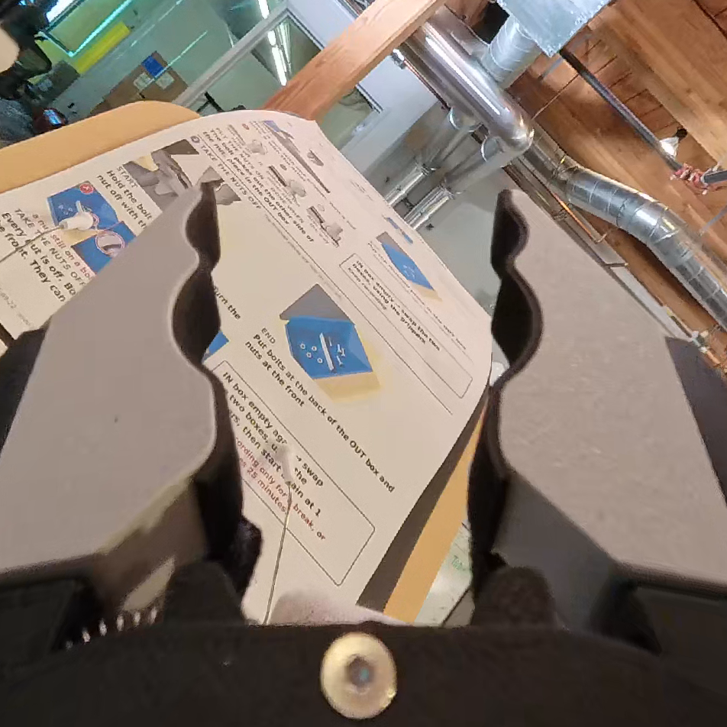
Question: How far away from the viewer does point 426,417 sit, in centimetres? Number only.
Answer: 41.7

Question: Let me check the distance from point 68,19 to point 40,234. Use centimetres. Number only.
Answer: 503.3

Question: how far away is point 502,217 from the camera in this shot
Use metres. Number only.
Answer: 0.125

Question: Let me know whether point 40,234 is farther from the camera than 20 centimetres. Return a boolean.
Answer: True

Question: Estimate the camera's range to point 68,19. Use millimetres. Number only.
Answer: 4164

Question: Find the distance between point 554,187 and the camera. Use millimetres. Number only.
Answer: 3429

